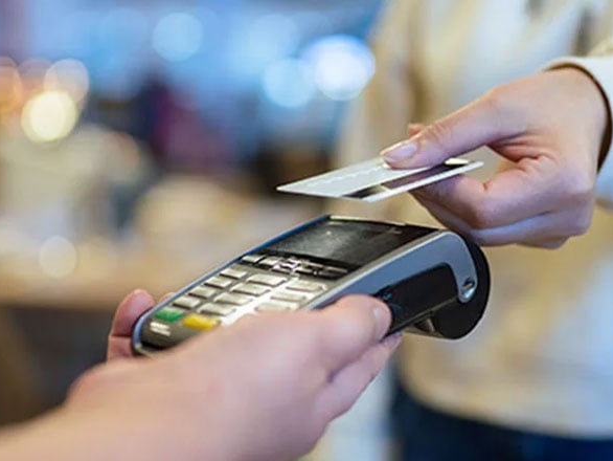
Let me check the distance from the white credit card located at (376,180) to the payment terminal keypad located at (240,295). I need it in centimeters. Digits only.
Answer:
7.9
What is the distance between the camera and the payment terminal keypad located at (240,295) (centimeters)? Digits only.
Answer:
71.3
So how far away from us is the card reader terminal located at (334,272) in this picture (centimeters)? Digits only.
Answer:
70.9
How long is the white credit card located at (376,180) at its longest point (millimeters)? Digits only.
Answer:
88
